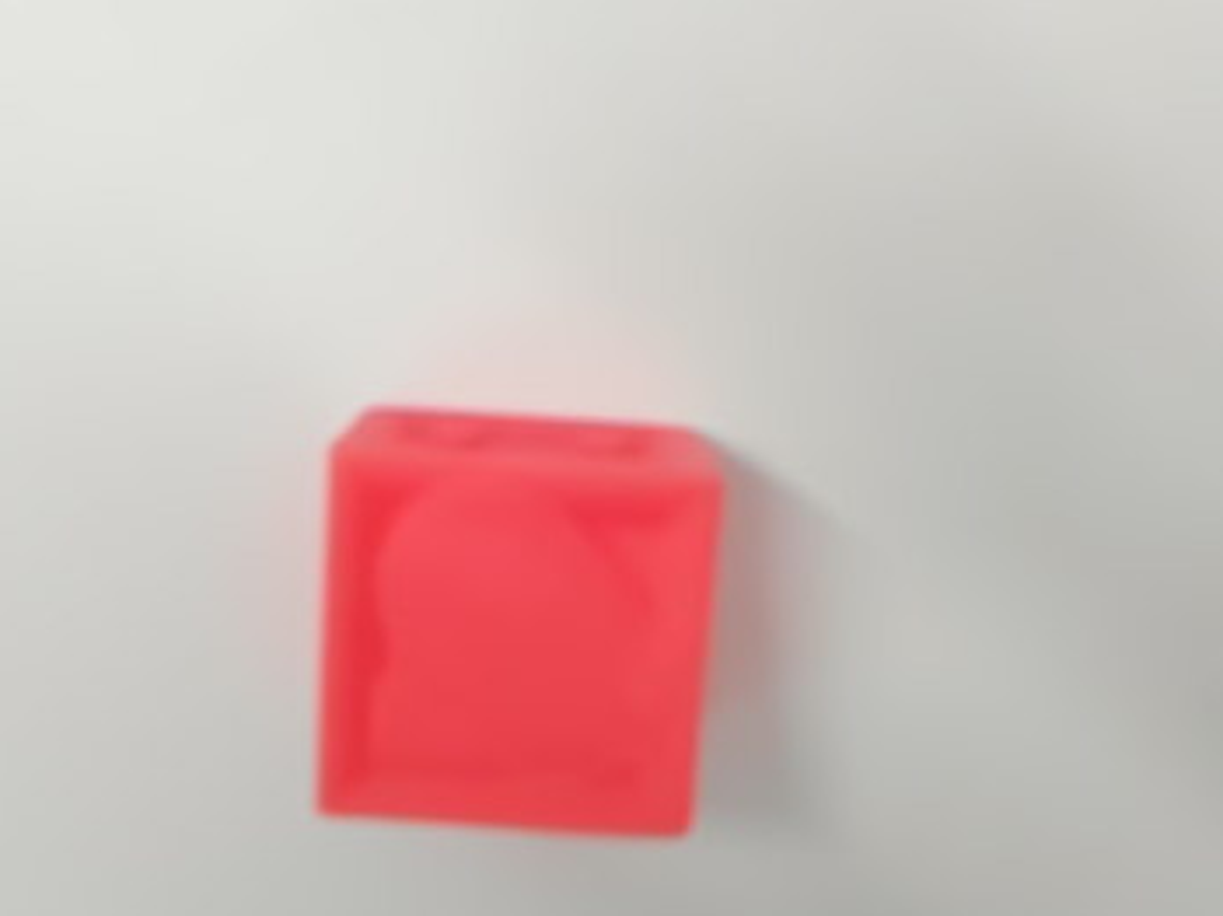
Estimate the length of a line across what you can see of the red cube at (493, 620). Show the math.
Real span ≈ 5.2 cm
Edge pixels: (330, 610), (707, 634)
Span in the image = √((707 − 330)² + (634 − 610)²) = 378 px
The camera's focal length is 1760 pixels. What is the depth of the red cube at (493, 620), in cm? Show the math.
Distance from the camera = focal length × real span / span in the image = 1760 × 5.2 / 378 = 24.2 cm
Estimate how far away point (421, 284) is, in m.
0.282
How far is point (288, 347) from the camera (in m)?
0.285
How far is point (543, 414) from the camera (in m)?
0.288
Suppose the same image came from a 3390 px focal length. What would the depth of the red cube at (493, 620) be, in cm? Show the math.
Distance from the camera = focal length × real span / span in the image = 3390 × 5.2 / 378 = 46.6 cm
